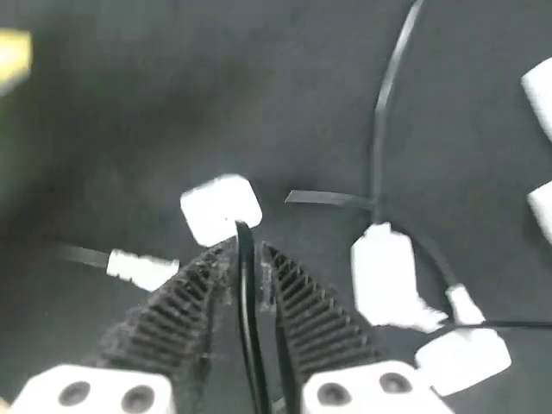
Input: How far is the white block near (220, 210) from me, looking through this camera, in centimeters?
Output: roughly 22.0 cm
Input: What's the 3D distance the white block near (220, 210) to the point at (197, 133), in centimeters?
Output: roughly 4.4 cm
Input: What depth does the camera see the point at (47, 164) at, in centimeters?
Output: roughly 20.7 cm
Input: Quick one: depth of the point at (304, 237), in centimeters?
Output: roughly 23.2 cm
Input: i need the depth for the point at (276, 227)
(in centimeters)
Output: roughly 22.8 cm
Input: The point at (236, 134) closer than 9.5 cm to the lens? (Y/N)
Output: N
